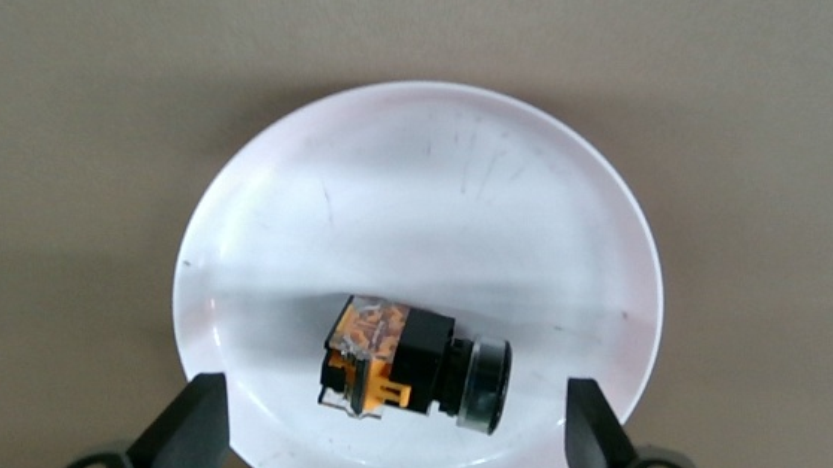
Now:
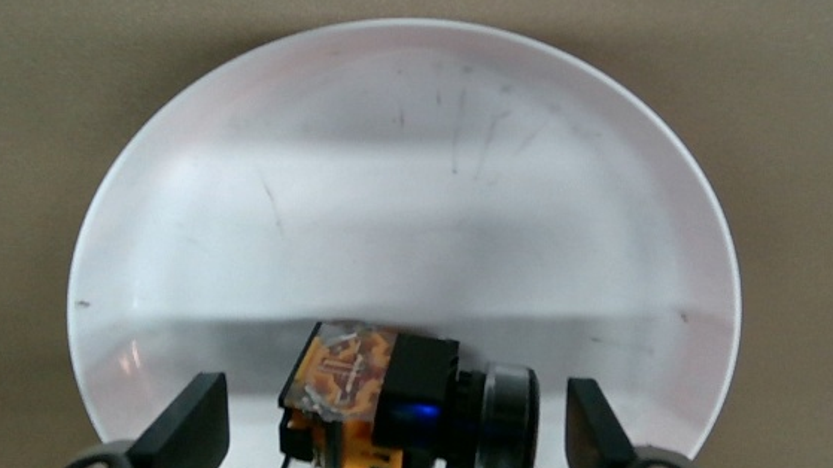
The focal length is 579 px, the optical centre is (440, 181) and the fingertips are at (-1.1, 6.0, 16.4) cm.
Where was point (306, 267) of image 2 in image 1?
[346, 253]
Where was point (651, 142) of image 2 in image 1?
[606, 185]
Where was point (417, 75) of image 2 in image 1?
[443, 120]
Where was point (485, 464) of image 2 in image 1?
[467, 406]
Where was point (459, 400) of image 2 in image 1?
[453, 356]
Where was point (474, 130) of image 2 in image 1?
[480, 163]
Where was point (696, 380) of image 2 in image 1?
[629, 365]
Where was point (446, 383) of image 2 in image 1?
[444, 346]
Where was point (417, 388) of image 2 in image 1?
[423, 346]
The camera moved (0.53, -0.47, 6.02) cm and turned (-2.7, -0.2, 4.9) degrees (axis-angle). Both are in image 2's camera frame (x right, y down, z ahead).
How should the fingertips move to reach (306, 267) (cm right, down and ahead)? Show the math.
Match in image 1: (346, 253)
Lens distortion: small
Corrected for the turn = (346, 253) rotated by (2.7, 0.2, -4.9) degrees = (354, 233)
Shift in x = 354 - 306 = 48 px
Pixels from centre = 354 - 440 = -86 px
Depth = (focal length * move right - pixels from centre * move ahead) / shift = (579 * 0.53 - (-86) * 6.02) / 48 = (306.87 - (-517.72)) / 48 = 824.59 / 48 = 17.2 cm
Right of the camera = (x - centre x) * depth / focal length = (306 - 440) * 17.2 / 579 = -4.0 cm
Down from the camera = (y - centre y) * depth / focal length = (267 - 181) * 17.2 / 579 = 2.6 cm
Offset = (right, down, depth) - fingertips = (-4.0, 2.6, 17.2) - (-1.1, 6.0, 16.4) = (-2.9, -3.4, 0.8) cm
Between the fingers? no
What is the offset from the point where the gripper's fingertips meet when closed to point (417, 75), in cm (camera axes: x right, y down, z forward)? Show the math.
Match in image 1: (443, 120)
Lens distortion: small
Corrected for the turn = (443, 120) rotated by (2.7, 0.2, -4.9) degrees = (439, 92)
Shift in x = 439 - 417 = 22 px
Pixels from centre = 439 - 440 = -1 px
Depth = (focal length * move right - pixels from centre * move ahead) / shift = (579 * 0.53 - (-1) * 6.02) / 22 = (306.87 - (-6.02)) / 22 = 312.89 / 22 = 14.2 cm
Right of the camera = (x - centre x) * depth / focal length = (417 - 440) * 14.2 / 579 = -0.6 cm
Down from the camera = (y - centre y) * depth / focal length = (75 - 181) * 14.2 / 579 = -2.6 cm
Offset = (right, down, depth) - fingertips = (-0.6, -2.6, 14.2) - (-1.1, 6.0, 16.4) = (0.5, -8.6, -2.2) cm
Between the fingers? no
